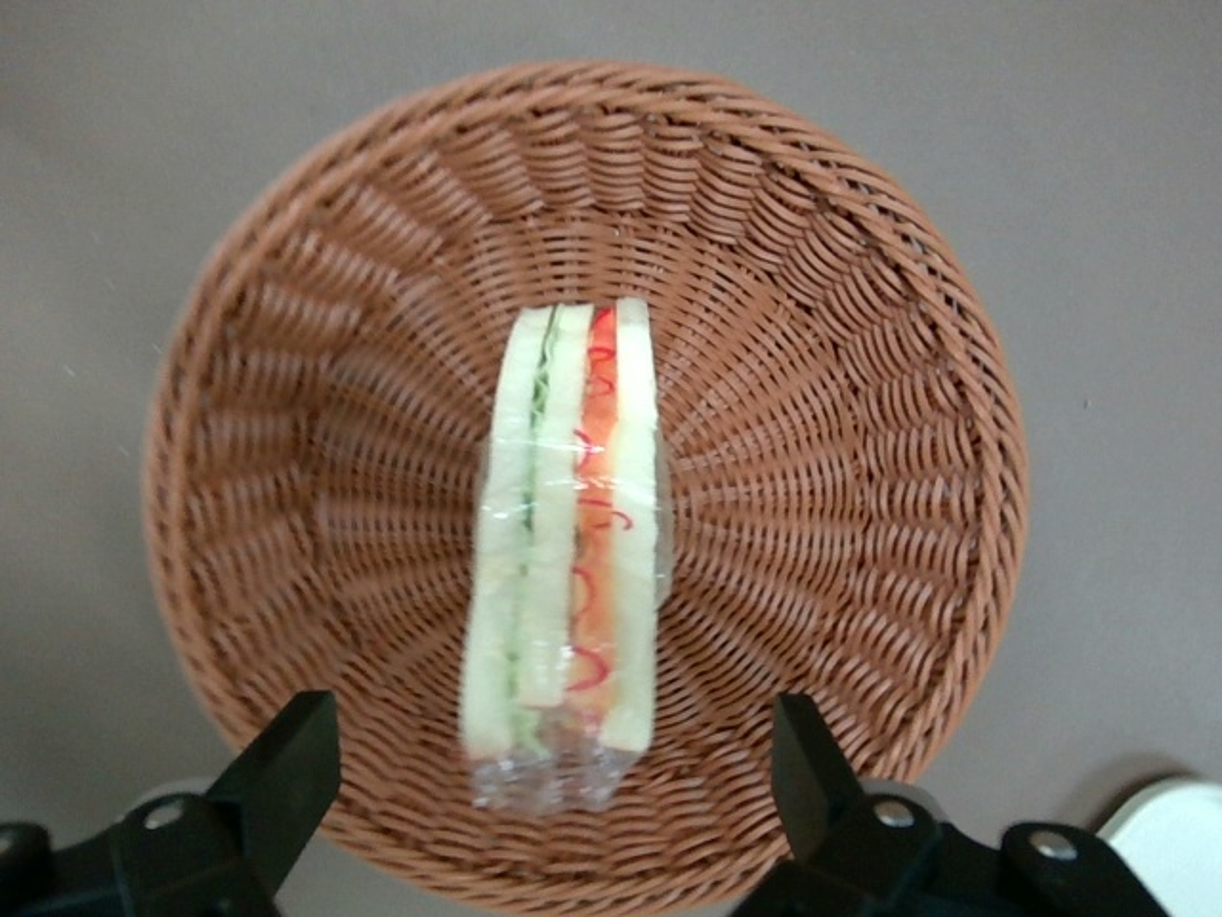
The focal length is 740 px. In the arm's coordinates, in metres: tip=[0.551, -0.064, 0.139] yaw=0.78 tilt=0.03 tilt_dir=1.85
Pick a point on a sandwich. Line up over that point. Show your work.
Sandwich: at (569, 554)
Going straight down, the gripper lands at: (565, 670)
Gap right in the picture ≈ 0.001 m
Gap up in the picture ≈ 0.023 m
Picture right, in the arm's axes = (cos(yaw), sin(yaw)) = (cos(0.78), sin(0.78)) = (0.711, 0.703)
Picture up, in the arm's axes = (-sin(yaw), cos(yaw)) = (-0.703, 0.711)
Move = gap right · picture right + gap up · picture up = 0.001 · (0.711, 0.703) + 0.023 · (-0.703, 0.711) = (-0.015, 0.017) m
Target = tip + move = (0.551, -0.064) + (-0.015, 0.017) = (0.536, -0.047) m
Length of the move = √((-0.015)² + 0.017²) = 0.023 m
Lined up before the move (within 0.02 m)? 0.023 ≥ 0.02, so no
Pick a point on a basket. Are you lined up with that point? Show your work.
Basket: at (287, 440)
Going straight down, the gripper lands at: (565, 670)
Gap right in the picture ≈ -0.108 m
Gap up in the picture ≈ 0.047 m
Picture right, in the arm's axes = (cos(yaw), sin(yaw)) = (cos(0.78), sin(0.78)) = (0.711, 0.703)
Picture up, in the arm's axes = (-sin(yaw), cos(yaw)) = (-0.703, 0.711)
Move = gap right · picture right + gap up · picture up = -0.108 · (0.711, 0.703) + 0.047 · (-0.703, 0.711) = (-0.110, -0.043) m
Target = tip + move = (0.551, -0.064) + (-0.110, -0.043) = (0.441, -0.107) m
Length of the move = √((-0.110)² + (-0.043)²) = 0.118 m
Lined up (within 0.02 m)? 0.118 ≥ 0.02, so no
